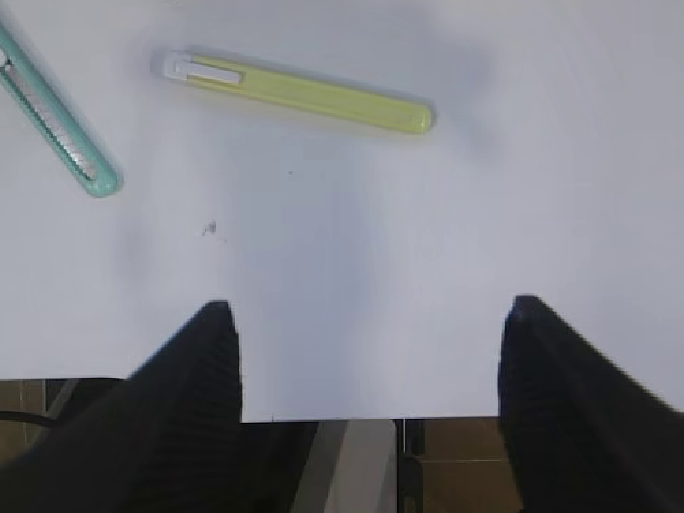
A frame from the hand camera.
the yellow-green knife end-to-end length: 13 centimeters.
